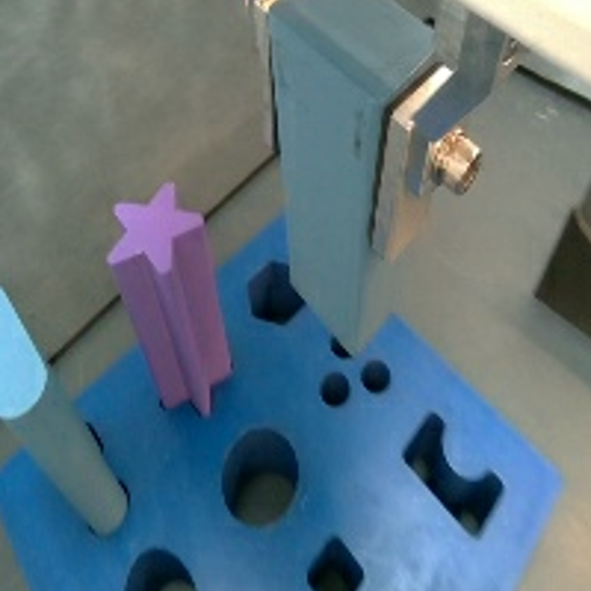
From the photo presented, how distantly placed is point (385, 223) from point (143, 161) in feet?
0.982

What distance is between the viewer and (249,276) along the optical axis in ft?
1.075

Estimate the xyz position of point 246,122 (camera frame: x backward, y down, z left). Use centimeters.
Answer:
(-43.8, -12.4, 4.6)

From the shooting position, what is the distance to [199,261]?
0.223 meters

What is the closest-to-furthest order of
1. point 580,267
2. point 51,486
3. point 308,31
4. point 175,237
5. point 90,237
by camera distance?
point 308,31 → point 175,237 → point 51,486 → point 580,267 → point 90,237

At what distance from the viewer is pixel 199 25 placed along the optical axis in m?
0.412

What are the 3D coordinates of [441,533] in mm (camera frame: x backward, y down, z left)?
(-243, 93, -77)

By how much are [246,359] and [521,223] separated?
27.7 centimetres

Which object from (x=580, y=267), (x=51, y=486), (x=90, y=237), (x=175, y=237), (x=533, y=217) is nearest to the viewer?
(x=175, y=237)

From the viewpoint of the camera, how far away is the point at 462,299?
37.5 centimetres

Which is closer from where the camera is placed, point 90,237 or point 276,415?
point 276,415

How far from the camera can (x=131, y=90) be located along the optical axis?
0.381m

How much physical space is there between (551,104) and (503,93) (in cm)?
5.1

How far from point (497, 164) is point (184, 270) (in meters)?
0.357

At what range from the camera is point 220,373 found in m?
0.284

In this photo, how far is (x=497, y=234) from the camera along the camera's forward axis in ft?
1.337

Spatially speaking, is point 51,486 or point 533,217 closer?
point 51,486

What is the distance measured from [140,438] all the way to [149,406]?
16mm

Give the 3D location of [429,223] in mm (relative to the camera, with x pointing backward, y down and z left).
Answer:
(-416, -50, -122)

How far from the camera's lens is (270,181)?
448 mm

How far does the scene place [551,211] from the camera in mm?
420

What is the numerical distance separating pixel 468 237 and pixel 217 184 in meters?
0.230
